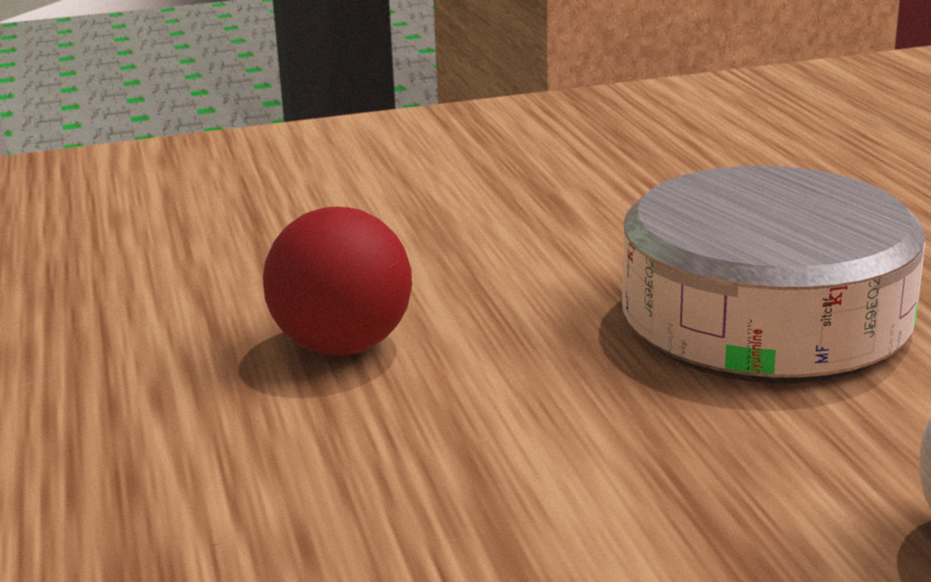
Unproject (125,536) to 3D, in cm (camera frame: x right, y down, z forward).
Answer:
(-7.9, 5.7, 31.9)

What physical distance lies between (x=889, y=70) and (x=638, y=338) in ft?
0.992

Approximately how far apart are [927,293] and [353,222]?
7.08 inches

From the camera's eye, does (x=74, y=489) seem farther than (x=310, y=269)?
No

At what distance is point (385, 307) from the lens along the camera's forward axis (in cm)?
37.9

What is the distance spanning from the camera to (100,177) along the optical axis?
542mm

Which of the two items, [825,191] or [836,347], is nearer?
[836,347]

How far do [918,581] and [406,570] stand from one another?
11.1 centimetres

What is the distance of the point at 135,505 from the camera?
33.1 centimetres

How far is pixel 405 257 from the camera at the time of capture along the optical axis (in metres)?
0.388

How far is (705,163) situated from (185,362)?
0.233 m

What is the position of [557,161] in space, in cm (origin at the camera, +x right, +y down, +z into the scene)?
(3.6, -5.1, 54.0)

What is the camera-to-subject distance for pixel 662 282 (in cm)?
37.6

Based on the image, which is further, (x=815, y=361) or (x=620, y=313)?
(x=620, y=313)

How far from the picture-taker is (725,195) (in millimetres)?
407

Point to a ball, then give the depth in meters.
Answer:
(337, 281), 0.372 meters

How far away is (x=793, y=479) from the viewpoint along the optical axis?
13.03 inches

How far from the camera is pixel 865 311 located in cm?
36.4
